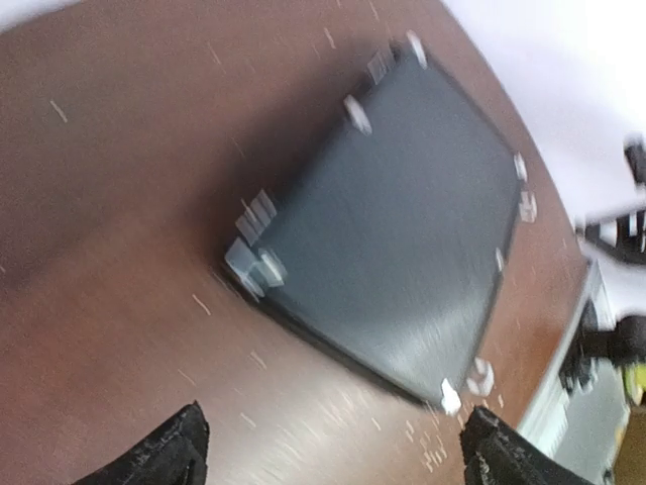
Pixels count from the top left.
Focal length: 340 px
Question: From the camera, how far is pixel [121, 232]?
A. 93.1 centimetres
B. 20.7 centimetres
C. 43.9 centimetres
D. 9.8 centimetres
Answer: B. 20.7 centimetres

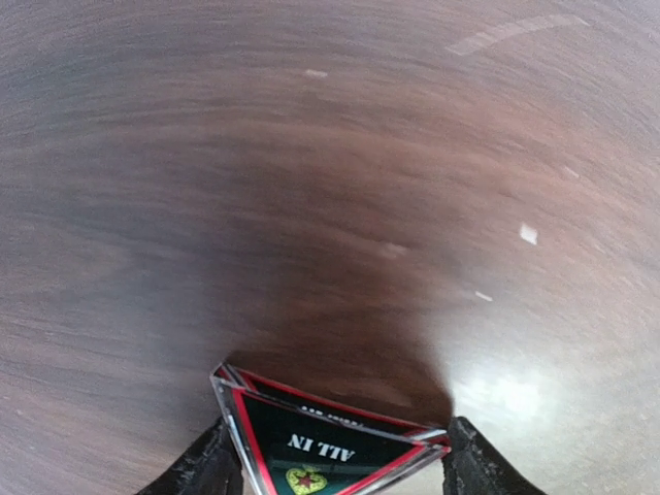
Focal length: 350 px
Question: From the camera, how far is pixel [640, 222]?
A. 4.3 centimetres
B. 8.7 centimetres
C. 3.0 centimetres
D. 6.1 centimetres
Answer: B. 8.7 centimetres

